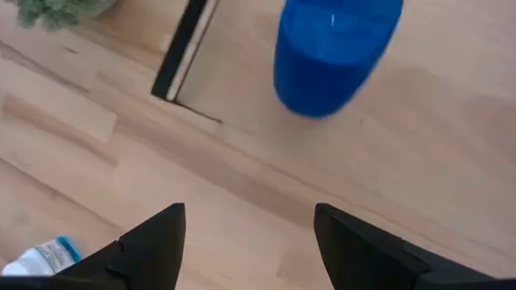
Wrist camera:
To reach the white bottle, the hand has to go left.
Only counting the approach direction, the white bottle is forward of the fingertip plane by 8 inches.
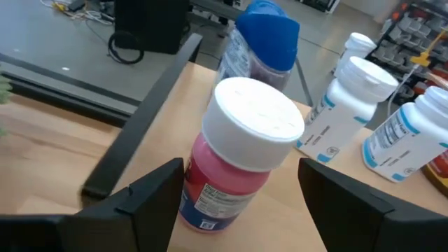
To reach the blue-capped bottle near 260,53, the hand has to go right.
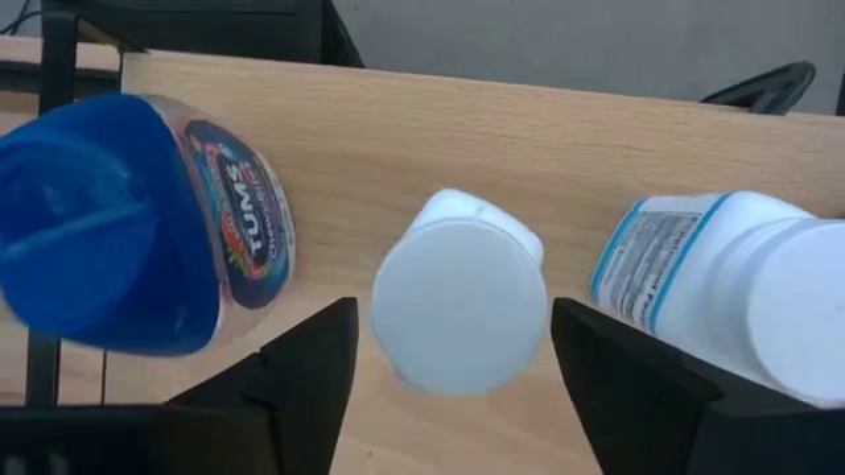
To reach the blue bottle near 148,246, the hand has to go left.
